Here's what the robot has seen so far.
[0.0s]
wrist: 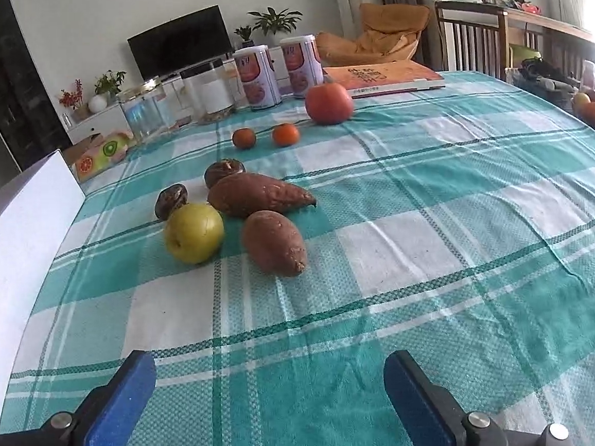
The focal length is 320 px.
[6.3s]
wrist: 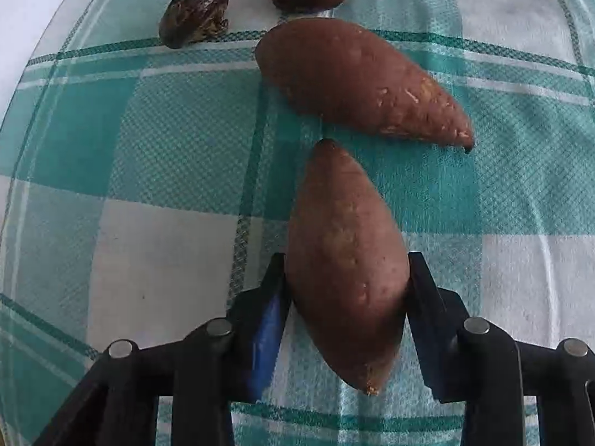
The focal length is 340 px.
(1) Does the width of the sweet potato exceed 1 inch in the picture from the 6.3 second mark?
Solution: Yes.
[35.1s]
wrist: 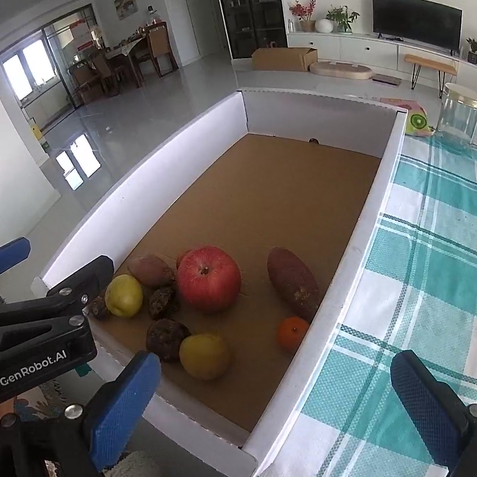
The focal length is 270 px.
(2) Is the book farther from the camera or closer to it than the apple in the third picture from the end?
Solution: Farther.
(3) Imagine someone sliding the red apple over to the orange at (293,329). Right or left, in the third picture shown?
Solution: Right.
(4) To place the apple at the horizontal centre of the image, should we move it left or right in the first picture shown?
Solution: Right.
